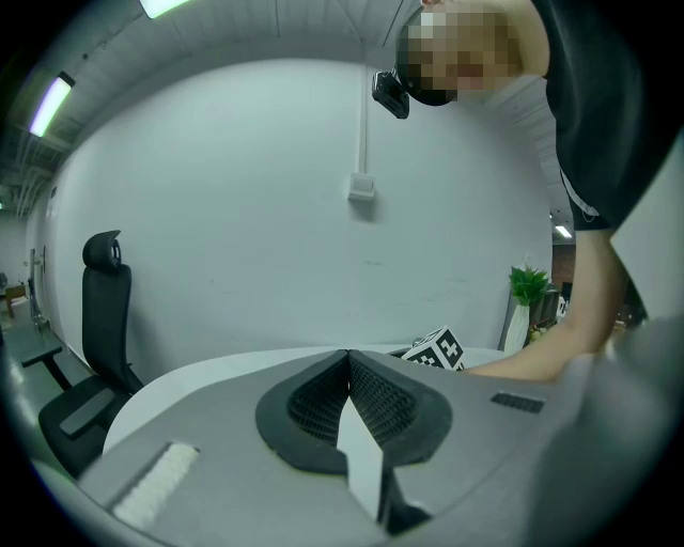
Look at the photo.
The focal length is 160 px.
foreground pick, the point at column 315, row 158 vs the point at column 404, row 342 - the point at column 315, row 158
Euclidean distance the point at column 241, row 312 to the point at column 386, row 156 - 821 millimetres
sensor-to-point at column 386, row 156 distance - 552 millimetres
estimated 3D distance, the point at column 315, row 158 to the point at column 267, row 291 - 513 millimetres
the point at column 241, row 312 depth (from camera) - 525 millimetres
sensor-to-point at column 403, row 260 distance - 595 millimetres
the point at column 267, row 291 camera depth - 534 millimetres
